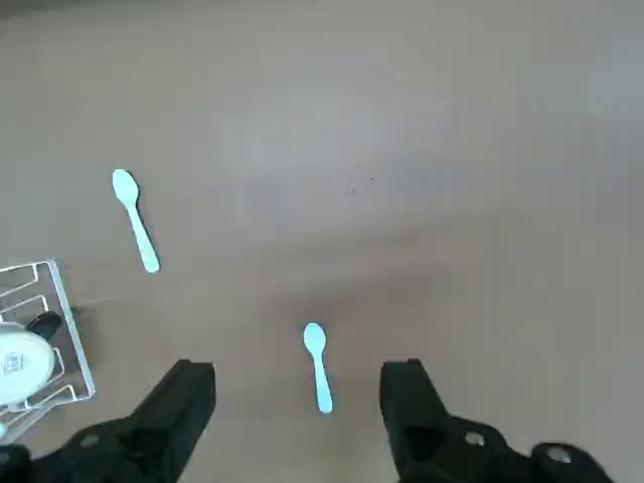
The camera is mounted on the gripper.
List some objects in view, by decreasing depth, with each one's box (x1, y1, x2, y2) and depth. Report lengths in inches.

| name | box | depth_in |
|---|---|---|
| light blue spoon | [304, 322, 333, 414] | 24.0 |
| white wire dish rack | [0, 260, 96, 445] | 23.4 |
| light blue spoon | [113, 169, 160, 273] | 22.3 |
| white cup | [0, 322, 55, 406] | 18.8 |

